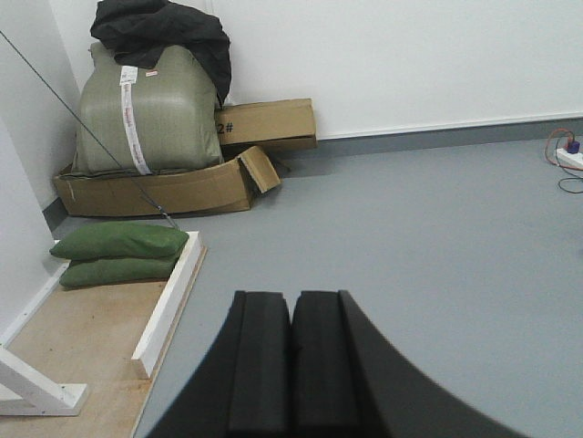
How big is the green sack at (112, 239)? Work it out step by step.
True span ≈ 44.8 cm
Opposite edges: (60, 241), (186, 238)
Span in the image = sqrt((186 - 60)^2 + (241 - 238)^2) = 126 px
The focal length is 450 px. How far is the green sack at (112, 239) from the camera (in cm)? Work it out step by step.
Distance = focal length * true span / span in the image = 450 * 44.8 / 126 = 160.0 cm
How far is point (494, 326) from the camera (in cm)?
129.8
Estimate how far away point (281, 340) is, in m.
0.111
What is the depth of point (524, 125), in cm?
234.5
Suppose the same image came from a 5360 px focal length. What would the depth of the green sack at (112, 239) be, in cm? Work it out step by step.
Distance = focal length * true span / span in the image = 5360 * 44.8 / 126 = 1905.8 cm
